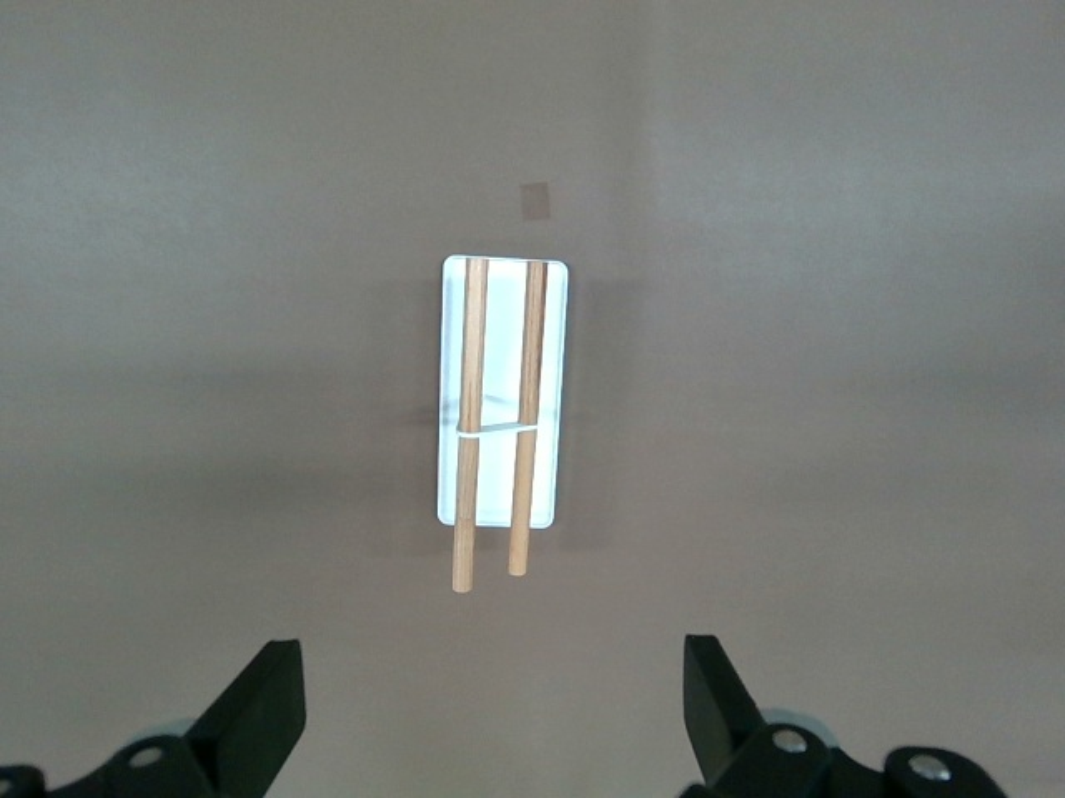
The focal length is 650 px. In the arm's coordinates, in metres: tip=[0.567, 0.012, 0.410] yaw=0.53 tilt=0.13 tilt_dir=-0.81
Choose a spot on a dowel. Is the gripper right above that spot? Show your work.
Dowel: at (478, 265)
Where the gripper would land: (511, 379)
Error right in the image ≈ -0.017 m
Error up in the image ≈ 0.098 m
Image right, in the arm's axes = (cos(yaw), sin(yaw)) = (cos(0.53), sin(0.53)) = (0.863, 0.506)
Image up, in the arm's axes = (-sin(yaw), cos(yaw)) = (-0.506, 0.863)
Move = error right · image right + error up · image up = -0.017 · (0.863, 0.506) + 0.098 · (-0.506, 0.863) = (-0.064, 0.076) m
Goal = tip + move = (0.567, 0.012) + (-0.064, 0.076) = (0.503, 0.088) m
Length of the move = √((-0.064)² + 0.076²) = 0.099 m
Lined up (within 0.02 m)? 0.099 ≥ 0.02, so no
